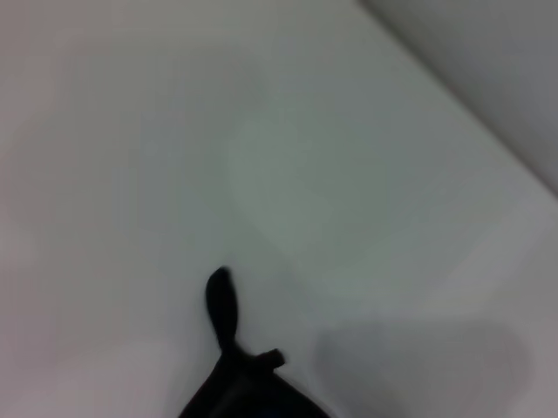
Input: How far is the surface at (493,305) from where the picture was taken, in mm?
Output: 286 mm.
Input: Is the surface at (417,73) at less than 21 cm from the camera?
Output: No.
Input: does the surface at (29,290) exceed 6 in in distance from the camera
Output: Yes.
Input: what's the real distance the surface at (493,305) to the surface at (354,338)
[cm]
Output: 8.4 cm.
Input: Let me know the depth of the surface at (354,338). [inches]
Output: 10.2 in.
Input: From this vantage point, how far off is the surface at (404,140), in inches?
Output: 11.6 in.
